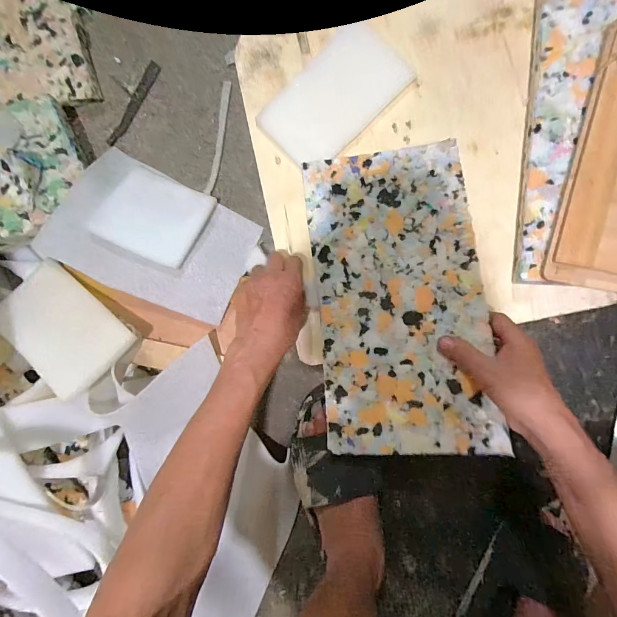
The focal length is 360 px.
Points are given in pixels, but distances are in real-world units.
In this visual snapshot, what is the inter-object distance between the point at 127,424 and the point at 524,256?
20.97 inches

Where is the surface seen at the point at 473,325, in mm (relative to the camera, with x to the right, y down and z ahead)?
(178, 19, 387)

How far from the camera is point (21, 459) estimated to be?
41.6 centimetres

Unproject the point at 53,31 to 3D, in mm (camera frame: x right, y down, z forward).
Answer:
(-348, -379, 488)

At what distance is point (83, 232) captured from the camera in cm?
46.1

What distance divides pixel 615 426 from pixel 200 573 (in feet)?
1.72

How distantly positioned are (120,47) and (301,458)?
613 mm

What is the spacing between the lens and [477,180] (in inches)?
18.19

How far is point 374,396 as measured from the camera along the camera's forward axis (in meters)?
0.41

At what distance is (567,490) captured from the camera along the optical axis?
303 millimetres

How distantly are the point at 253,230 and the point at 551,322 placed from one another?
416 mm

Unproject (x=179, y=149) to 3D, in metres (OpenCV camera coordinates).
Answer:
(-0.181, -0.223, 0.502)

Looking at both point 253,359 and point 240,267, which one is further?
point 240,267

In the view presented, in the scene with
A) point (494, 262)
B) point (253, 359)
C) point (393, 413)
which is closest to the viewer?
point (253, 359)

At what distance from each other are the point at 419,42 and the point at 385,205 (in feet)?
0.73

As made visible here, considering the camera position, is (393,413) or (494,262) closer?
(393,413)

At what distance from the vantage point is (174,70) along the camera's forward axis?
1.640ft

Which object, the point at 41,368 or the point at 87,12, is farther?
the point at 87,12

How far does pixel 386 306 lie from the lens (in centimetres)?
41.7

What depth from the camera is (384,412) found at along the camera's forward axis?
402 mm

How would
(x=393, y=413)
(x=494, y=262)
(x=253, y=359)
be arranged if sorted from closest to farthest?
(x=253, y=359) → (x=393, y=413) → (x=494, y=262)

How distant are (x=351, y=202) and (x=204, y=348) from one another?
256mm

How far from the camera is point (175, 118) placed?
501 millimetres
